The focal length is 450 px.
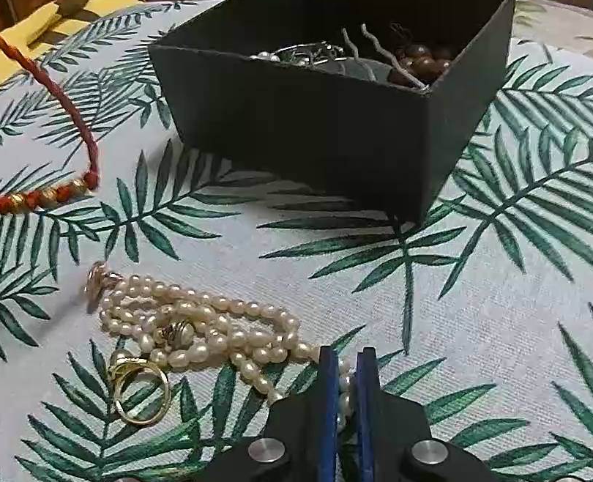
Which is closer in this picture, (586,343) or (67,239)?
(586,343)

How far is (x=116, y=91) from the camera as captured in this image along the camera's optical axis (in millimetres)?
277

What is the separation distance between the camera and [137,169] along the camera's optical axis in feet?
0.694

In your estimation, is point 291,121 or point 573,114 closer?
point 291,121

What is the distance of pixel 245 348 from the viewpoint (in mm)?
137

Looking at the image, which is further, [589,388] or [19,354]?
[19,354]

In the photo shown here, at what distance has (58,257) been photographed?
0.592 feet

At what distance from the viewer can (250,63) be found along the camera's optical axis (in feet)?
0.489

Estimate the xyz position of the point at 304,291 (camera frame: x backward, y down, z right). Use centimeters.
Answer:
(-15.0, 1.7, 0.3)

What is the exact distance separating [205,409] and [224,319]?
0.099 feet

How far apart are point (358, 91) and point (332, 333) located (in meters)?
0.075

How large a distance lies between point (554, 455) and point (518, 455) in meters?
0.011

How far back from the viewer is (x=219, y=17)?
0.662ft

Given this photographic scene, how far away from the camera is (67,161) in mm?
230

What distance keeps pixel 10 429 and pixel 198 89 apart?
0.151 metres

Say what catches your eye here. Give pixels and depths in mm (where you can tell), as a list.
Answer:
- gold ring [142, 391]
- pearl necklace [204, 321]
- black jewelry box [314, 124]: 154 mm
- red bracelet [17, 124]

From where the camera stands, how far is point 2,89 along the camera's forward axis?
0.345 meters

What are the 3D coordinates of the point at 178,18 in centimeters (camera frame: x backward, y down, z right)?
(-35.1, -19.2, -10.7)
